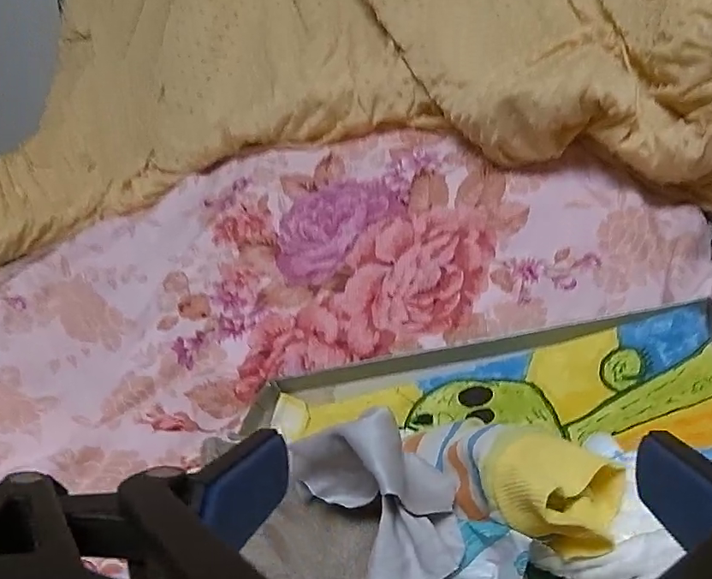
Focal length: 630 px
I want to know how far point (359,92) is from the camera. 70.2 centimetres
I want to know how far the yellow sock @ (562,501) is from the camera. 25.0 centimetres
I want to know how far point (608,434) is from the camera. 34.5 centimetres
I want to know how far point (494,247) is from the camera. 58.3 centimetres
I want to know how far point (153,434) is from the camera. 48.2 centimetres
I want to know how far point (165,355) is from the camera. 55.9 centimetres
